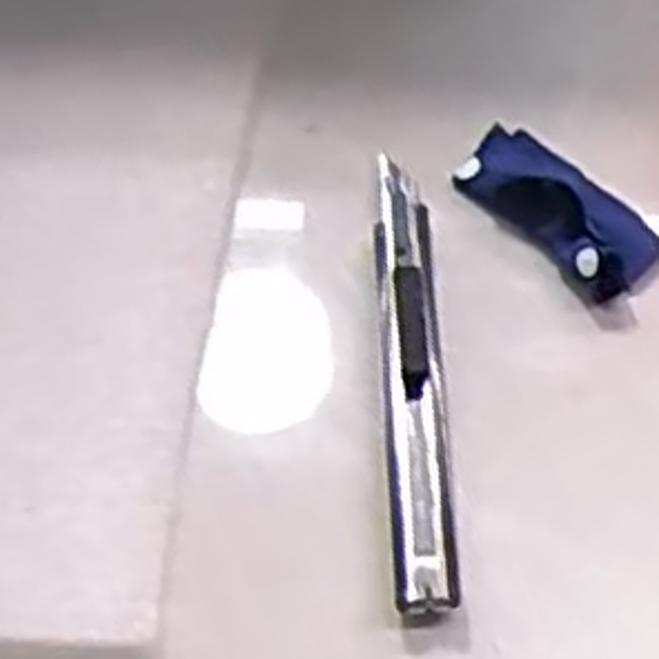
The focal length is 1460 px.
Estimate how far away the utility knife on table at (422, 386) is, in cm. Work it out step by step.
Opposite edges: (392, 159), (431, 618)
True size ≈ 11.8 cm
Apparent size = √((431 − 392)² + (618 − 159)²) = 461 px
Distance from the camera = focal length × true size / apparent size = 1460 × 11.8 / 461 = 37.4 cm
